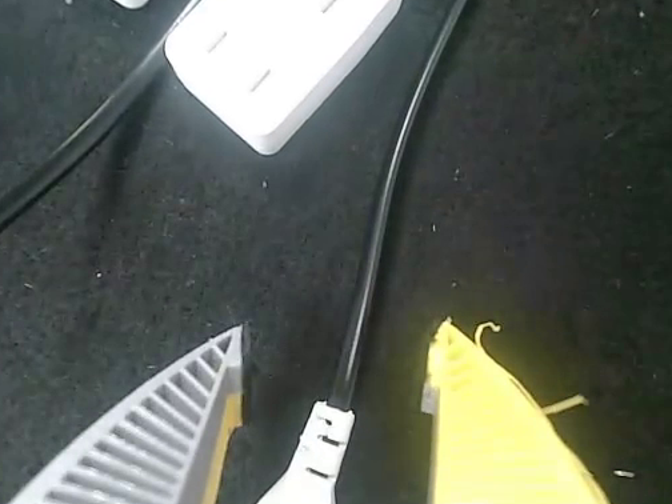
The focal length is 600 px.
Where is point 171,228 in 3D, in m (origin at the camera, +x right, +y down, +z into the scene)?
(-0.038, -0.005, 0.139)

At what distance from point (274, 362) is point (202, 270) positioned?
0.088ft

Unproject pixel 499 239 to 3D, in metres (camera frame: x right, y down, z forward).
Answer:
(0.038, -0.003, 0.145)

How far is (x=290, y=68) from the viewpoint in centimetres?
12.5

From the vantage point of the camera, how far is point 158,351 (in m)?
0.14

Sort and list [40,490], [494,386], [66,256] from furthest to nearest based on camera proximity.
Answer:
[66,256] → [494,386] → [40,490]

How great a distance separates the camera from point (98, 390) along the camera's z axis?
5.33 inches

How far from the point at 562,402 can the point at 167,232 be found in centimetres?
9.9

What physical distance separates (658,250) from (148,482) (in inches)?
4.87

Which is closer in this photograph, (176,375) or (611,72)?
(176,375)

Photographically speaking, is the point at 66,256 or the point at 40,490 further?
the point at 66,256

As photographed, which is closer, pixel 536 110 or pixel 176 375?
pixel 176 375

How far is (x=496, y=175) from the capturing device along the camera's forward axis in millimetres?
146

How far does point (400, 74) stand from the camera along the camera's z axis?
146 mm

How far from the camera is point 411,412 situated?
14.0cm

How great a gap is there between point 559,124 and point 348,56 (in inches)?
2.13

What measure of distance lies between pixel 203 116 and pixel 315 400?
0.07 meters

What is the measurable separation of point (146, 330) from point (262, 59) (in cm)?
6.5

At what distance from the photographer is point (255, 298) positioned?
0.14 metres

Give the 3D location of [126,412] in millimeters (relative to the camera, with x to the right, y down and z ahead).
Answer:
(-33, 25, 95)

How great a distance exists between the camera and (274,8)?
4.91 inches

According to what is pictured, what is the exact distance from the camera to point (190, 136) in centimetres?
14.2

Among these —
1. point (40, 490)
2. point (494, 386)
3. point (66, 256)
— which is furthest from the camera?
point (66, 256)
